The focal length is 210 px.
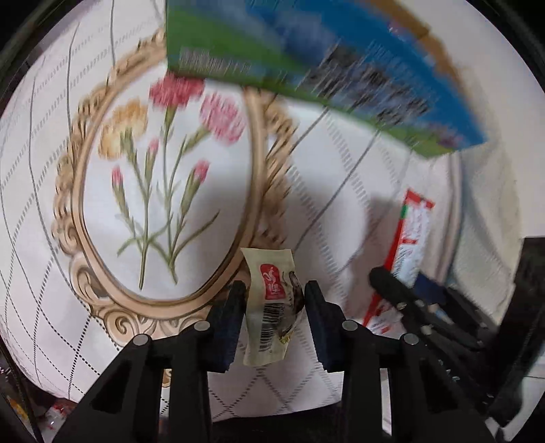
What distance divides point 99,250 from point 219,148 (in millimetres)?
118

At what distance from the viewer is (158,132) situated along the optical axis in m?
0.123

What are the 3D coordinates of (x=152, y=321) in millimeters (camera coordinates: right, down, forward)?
(-94, 72, 137)

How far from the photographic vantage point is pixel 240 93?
0.471 ft

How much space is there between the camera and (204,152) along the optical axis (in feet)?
0.450

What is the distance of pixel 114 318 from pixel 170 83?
194 mm

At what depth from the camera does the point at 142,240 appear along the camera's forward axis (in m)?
0.127

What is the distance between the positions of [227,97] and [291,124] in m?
0.057

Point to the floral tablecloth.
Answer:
(307,170)

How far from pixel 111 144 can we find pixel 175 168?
0.057 m

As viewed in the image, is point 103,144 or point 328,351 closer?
point 328,351

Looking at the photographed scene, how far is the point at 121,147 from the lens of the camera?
114 millimetres

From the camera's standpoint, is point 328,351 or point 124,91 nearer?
point 328,351

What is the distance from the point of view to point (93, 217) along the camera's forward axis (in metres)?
0.110

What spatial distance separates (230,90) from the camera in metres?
0.141

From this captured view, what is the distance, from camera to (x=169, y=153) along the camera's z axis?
128mm

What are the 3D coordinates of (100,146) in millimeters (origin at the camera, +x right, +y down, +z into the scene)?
(-125, -62, 107)

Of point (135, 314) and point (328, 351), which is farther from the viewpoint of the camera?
point (135, 314)
